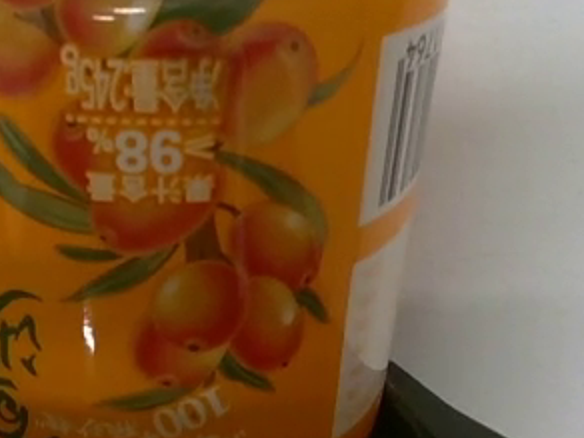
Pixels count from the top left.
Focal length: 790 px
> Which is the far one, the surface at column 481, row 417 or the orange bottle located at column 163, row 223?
surface at column 481, row 417
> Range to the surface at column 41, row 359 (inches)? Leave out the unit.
3.5
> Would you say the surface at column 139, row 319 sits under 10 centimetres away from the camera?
Yep
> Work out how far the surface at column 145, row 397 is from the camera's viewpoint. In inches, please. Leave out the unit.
3.5
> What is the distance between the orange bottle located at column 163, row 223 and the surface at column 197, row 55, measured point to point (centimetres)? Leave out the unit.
1.8
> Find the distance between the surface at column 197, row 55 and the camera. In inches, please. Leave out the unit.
2.9
